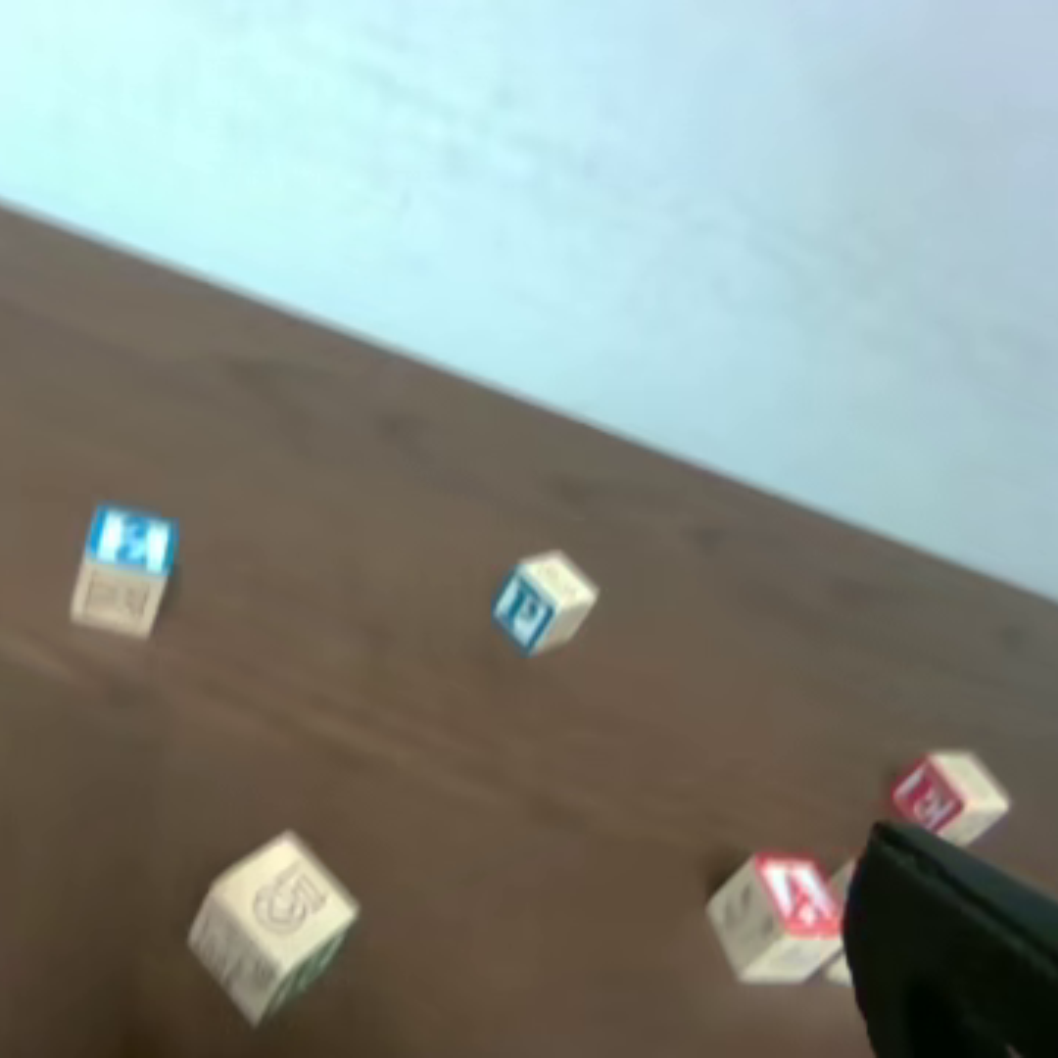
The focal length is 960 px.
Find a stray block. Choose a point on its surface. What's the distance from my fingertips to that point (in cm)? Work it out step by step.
Where the fingertips would meet: pixel (395, 868), depth: about 9.5 cm
Stray block: pixel (771, 909), depth: about 32.1 cm
Ahead = object depth - fingertip depth = 32.1 - 9.5 = 22.6 cm
Right of the fingertips: about 12.5 cm
Down from the fingertips: about 9.4 cm
Total distance = sqrt(ahead^2 + right^2 + down^2) = sqrt(22.6^2 + 12.5^2 + 9.4^2) = 27.5 cm
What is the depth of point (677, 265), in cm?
61.6
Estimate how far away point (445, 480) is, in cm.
51.5
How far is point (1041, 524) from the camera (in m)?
0.719
